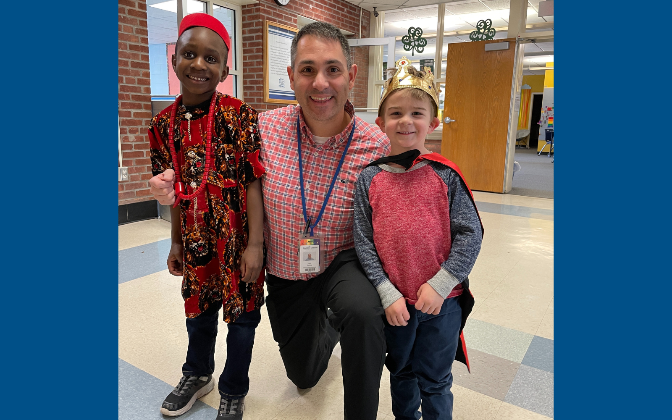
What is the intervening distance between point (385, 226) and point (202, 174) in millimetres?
581

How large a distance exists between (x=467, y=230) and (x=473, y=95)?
5.15 meters

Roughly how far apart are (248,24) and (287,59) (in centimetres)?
62

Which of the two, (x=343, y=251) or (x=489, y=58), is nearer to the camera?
(x=343, y=251)

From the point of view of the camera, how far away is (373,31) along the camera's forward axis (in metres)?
6.96

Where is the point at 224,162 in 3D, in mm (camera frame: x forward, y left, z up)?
(1326, 343, 146)

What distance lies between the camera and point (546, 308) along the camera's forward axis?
234 centimetres

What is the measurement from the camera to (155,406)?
150cm

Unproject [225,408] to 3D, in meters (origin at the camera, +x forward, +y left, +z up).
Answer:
(1.42, 0.36, -0.65)

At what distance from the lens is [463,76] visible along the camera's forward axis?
5.85 m

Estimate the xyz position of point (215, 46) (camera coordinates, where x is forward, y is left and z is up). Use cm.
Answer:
(130, 36, 49)

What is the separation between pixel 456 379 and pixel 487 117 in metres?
4.78

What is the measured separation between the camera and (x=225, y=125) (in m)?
1.33

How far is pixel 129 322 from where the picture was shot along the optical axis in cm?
212

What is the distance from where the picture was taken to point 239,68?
5.29m

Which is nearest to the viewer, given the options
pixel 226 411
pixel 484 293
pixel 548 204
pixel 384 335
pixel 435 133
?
pixel 384 335

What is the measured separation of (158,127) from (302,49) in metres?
0.52

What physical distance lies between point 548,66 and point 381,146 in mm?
14873

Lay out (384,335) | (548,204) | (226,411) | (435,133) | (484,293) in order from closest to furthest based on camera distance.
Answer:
(384,335) < (226,411) < (484,293) < (548,204) < (435,133)

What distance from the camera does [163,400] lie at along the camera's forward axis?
5.07 ft

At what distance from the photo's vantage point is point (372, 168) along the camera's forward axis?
4.24 ft

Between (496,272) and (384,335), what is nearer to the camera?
(384,335)

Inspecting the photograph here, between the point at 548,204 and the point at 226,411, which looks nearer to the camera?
the point at 226,411
